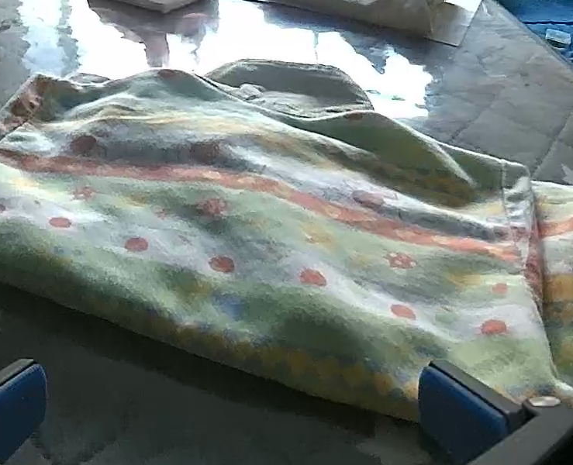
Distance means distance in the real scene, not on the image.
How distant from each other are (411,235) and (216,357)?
0.099 metres

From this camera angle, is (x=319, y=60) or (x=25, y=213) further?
(x=319, y=60)

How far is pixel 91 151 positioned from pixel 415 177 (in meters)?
0.161

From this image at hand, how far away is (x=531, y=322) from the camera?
0.201m

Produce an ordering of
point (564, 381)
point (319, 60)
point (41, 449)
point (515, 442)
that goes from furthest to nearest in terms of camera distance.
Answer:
point (319, 60), point (564, 381), point (41, 449), point (515, 442)

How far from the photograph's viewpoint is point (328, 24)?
0.475m

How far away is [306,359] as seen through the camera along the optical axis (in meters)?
0.193

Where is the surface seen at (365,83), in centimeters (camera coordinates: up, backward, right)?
(10.3, -39.1, 5.6)

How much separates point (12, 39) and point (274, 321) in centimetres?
39.7

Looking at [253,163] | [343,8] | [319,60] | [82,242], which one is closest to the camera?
[82,242]

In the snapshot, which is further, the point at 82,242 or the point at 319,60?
the point at 319,60

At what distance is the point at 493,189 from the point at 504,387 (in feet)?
0.413

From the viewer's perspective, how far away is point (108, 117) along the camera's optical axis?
0.288 m

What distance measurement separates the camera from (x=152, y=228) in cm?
23.1

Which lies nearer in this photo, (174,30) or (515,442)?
(515,442)

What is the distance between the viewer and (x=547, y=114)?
37.5 cm

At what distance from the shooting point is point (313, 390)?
0.194 m

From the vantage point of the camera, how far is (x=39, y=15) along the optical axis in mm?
496

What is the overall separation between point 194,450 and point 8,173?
16.8 cm

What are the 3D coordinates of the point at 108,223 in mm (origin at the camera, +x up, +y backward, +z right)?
(4, -232, -74)

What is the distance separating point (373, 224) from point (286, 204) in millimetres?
38

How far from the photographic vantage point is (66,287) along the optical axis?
0.211 m

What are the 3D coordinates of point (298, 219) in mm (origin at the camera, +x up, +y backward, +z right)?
(5, -235, 5)
